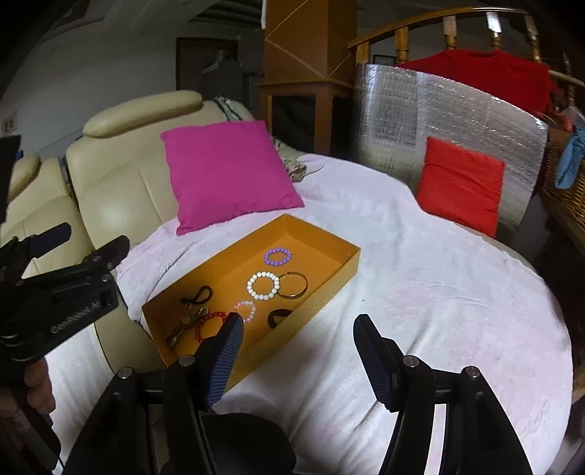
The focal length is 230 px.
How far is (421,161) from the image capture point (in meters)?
0.928

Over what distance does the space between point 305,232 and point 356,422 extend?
378mm

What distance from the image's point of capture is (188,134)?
576mm

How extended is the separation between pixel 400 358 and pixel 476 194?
3.240 feet

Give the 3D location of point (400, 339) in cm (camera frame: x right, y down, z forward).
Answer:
(17.3, 13.6, 32.5)

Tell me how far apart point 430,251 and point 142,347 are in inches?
27.98

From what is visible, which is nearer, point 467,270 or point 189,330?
point 189,330

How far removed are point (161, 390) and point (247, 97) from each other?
516.9cm

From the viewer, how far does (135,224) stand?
21.17 inches

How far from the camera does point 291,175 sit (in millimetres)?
749

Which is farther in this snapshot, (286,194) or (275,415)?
(286,194)

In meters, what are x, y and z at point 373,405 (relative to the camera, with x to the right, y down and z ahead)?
(0.107, 0.204, 0.248)

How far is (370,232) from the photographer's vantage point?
578 millimetres

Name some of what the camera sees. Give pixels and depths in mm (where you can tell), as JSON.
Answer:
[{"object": "silver foil panel", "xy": [439, 109], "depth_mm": 714}, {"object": "red cushion", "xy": [460, 182], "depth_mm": 722}, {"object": "orange box", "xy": [321, 238], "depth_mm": 456}, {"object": "white bead bracelet", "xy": [263, 285]}, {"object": "red bead bracelet", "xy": [210, 321]}, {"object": "pink cushion", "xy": [226, 171], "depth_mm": 599}]

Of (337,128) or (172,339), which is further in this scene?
(337,128)

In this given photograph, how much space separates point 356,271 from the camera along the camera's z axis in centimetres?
42.7

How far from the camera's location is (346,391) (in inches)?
10.56

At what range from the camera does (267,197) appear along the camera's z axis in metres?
0.649
